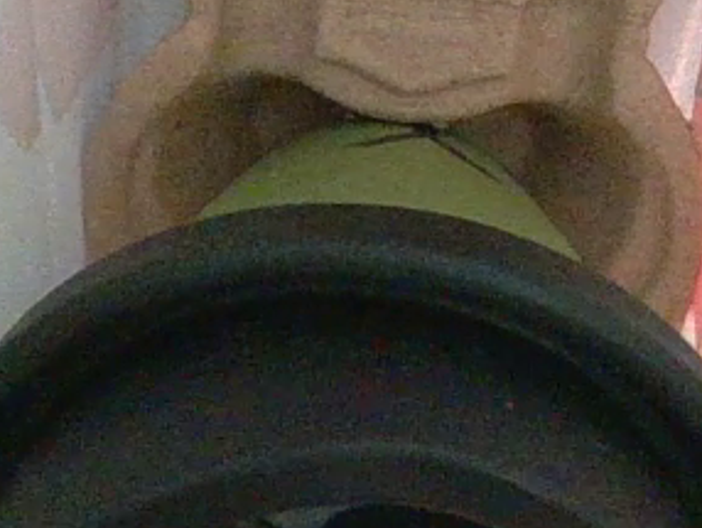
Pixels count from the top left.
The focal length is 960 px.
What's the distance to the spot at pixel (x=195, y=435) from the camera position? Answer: 2.7in
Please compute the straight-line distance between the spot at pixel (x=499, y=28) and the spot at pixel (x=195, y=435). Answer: 3.8in
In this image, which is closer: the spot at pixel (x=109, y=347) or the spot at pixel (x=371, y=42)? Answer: The spot at pixel (x=109, y=347)
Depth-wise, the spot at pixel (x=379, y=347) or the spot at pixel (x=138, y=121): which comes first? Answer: The spot at pixel (x=379, y=347)
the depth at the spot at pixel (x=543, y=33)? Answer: 5.9in
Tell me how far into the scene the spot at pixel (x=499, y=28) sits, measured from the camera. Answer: 5.8in
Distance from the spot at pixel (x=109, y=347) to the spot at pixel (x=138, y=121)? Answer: 3.5in
